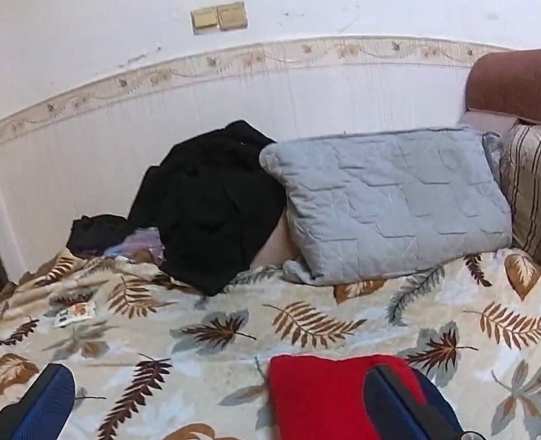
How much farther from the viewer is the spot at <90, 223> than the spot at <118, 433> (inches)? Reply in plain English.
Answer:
Compared with the spot at <118, 433>, the spot at <90, 223> is farther from the lens by 28.3 inches.
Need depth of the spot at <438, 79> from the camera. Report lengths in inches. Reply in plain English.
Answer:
From where the picture was taken, the spot at <438, 79> is about 41.1 inches away.
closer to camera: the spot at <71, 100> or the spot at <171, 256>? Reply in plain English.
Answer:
Of the spot at <71, 100> and the spot at <171, 256>, nearest the camera position is the spot at <171, 256>.
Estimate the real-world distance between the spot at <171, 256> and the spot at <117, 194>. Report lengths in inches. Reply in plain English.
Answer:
A straight line from the spot at <171, 256> to the spot at <117, 194> would be 18.4 inches long.
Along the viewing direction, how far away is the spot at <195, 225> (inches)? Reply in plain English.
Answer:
Measured from the camera, the spot at <195, 225> is 32.2 inches away.
